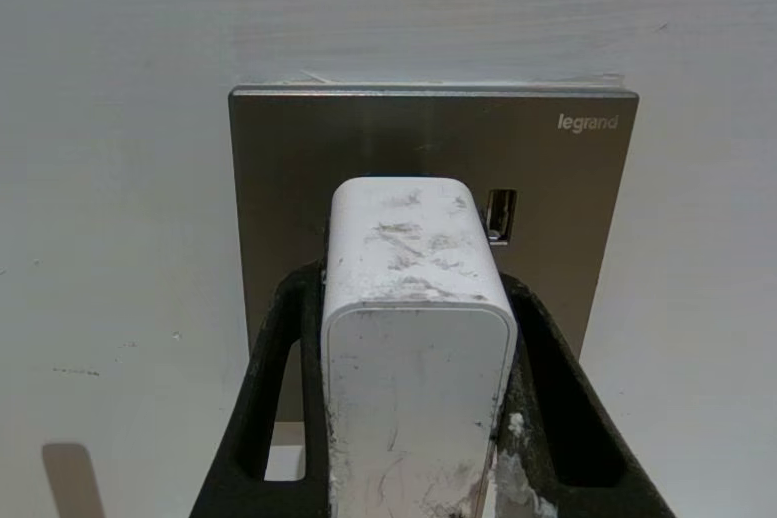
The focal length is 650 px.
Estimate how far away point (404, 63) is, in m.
0.144
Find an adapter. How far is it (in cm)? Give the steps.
Position in the image: (418, 366)
Edges: (323, 383), (507, 383)
Span in the image = 507 - 323 = 184 px
Real span ≈ 2.9 cm
Distance = focal length · real span / span in the image = 650 · 2.9 / 184 = 10.2 cm
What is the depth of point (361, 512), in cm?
11.6
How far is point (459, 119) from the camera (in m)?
0.141
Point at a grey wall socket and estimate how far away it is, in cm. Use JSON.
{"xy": [576, 176], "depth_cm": 14.8}
